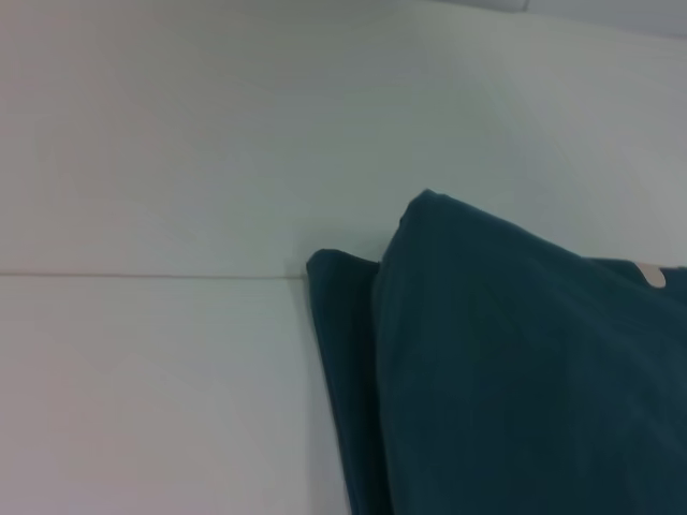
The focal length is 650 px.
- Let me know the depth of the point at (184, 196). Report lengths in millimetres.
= 377
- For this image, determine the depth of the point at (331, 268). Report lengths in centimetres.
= 34.4
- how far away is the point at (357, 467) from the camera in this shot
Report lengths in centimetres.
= 25.2
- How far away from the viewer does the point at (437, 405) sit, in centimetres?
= 27.5
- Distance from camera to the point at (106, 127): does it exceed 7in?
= Yes.
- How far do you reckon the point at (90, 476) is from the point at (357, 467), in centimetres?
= 9.6
